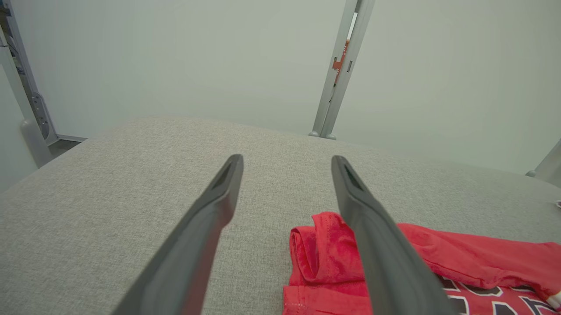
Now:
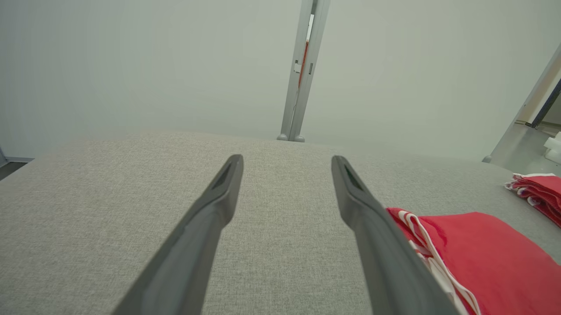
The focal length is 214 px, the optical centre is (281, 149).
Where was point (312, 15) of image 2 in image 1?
[355, 14]
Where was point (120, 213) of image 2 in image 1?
[172, 194]
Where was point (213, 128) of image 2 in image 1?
[247, 121]
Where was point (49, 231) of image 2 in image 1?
[108, 205]
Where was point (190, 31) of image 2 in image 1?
[233, 25]
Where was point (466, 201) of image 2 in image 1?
[515, 215]
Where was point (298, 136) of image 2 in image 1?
[329, 135]
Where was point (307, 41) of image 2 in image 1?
[348, 39]
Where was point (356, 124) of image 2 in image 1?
[392, 126]
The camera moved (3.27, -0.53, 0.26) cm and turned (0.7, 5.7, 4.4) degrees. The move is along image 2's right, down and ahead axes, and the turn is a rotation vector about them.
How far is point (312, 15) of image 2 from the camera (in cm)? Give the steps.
Same point in image 1: (355, 14)
Lens distortion: small
With the camera's turn undone = (355, 14) rotated by (-0.7, -5.7, -4.4) degrees = (321, 17)
Parallax in x = 321 − 312 = 9 px, too small to triangulate
Depth ≈ 63.8 cm
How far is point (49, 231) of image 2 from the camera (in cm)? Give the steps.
Same point in image 1: (108, 205)
Lens distortion: too large to triangulate
Depth ≈ 20.3 cm
